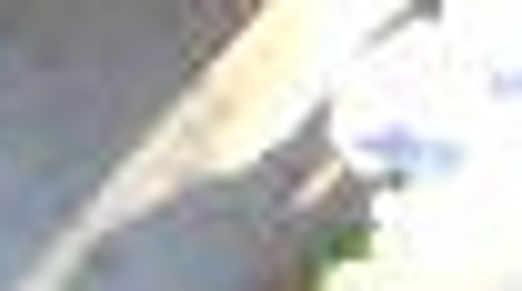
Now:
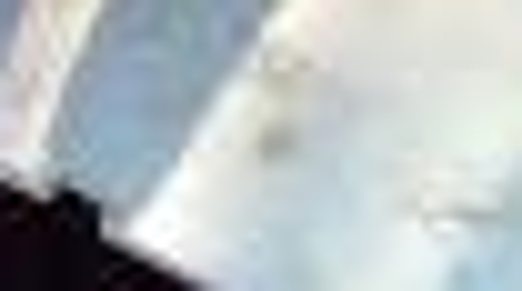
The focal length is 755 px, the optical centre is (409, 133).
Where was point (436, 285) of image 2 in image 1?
out of view
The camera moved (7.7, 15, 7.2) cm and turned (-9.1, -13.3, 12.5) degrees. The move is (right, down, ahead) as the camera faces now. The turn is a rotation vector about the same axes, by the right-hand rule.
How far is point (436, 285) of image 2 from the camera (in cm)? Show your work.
In image 1: out of view, so can't triangulate
Depth by eye ≈ 48.5 cm
